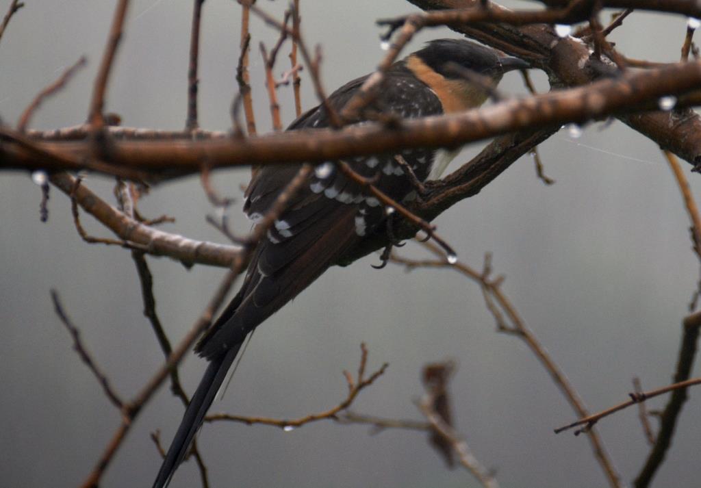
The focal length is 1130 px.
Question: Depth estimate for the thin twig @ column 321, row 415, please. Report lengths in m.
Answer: 0.636

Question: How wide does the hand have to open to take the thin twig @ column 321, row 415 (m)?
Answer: 0.004

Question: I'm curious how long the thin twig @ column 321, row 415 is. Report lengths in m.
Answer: 0.108

